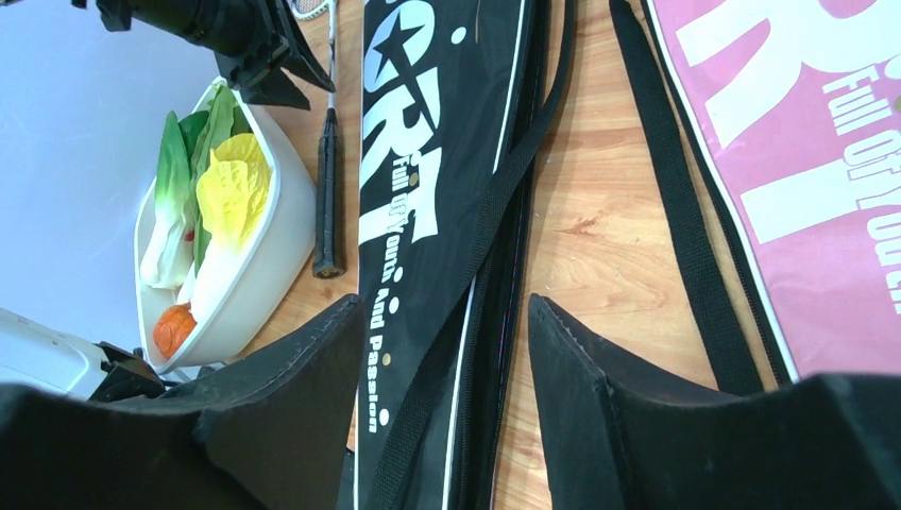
[request] Give the sideways direction in the photo in which the racket handle must be moved to align with the gripper.
[reply] right
[request] To reach the racket handle in this image, which way should the bag at (783, 68) go vertically?
[reply] down
[request] Is the gripper horizontally offset to the right of the bag at (783, 68)? (Y/N)
[reply] N
[request] Relative to the camera, is the bag at (783, 68) closer or farther than the racket handle?
[reply] closer
